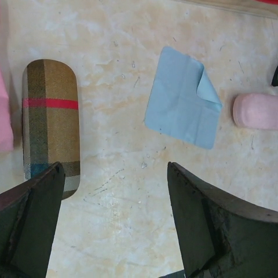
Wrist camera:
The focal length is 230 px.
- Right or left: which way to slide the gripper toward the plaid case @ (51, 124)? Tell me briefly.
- The plaid case @ (51, 124)? left.
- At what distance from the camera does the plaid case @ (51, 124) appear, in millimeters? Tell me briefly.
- That's 241 mm.
